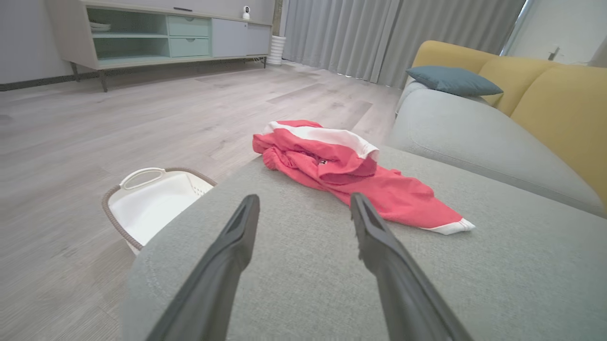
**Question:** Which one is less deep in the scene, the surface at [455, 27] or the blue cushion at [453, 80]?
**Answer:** That's the blue cushion at [453, 80].

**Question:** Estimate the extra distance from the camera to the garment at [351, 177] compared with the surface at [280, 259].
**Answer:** Looks like 8.3 cm.

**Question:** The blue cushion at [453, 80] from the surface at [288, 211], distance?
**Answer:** I get 170.6 cm.

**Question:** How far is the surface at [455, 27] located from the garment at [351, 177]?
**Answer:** Around 373.7 cm, point to point.

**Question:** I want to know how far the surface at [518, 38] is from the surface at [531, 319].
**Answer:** roughly 350.5 cm

